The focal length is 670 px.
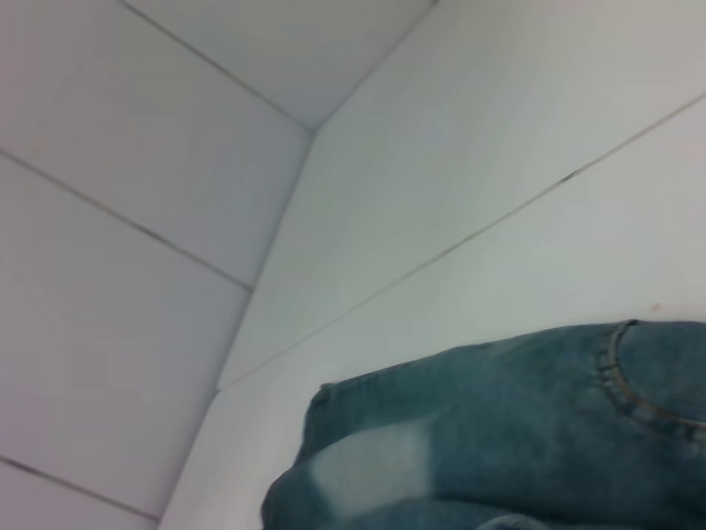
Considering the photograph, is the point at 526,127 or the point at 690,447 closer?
the point at 690,447

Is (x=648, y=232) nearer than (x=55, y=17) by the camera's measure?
Yes

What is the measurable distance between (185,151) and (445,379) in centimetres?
80.2

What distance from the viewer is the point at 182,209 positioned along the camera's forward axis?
107.7 centimetres

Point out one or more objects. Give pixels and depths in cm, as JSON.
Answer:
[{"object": "shorts", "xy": [496, 442], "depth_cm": 36.0}]

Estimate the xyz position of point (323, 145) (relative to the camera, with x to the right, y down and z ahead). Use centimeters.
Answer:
(-6.6, -22.2, 121.8)

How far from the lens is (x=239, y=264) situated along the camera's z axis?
3.624 ft

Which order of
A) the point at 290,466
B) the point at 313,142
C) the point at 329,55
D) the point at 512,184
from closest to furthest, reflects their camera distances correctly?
the point at 512,184, the point at 290,466, the point at 329,55, the point at 313,142

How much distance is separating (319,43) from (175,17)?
243mm

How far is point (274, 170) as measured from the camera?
120.8 centimetres

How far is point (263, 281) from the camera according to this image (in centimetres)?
109.6

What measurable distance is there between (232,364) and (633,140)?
0.70 m

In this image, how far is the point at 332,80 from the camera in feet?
3.87

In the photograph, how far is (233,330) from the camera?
1058 millimetres

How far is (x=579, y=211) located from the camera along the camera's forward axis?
457 mm

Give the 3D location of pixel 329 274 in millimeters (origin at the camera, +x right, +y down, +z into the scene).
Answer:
(-39, 9, 835)

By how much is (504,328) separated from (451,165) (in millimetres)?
265

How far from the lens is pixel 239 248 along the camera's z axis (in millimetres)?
1115
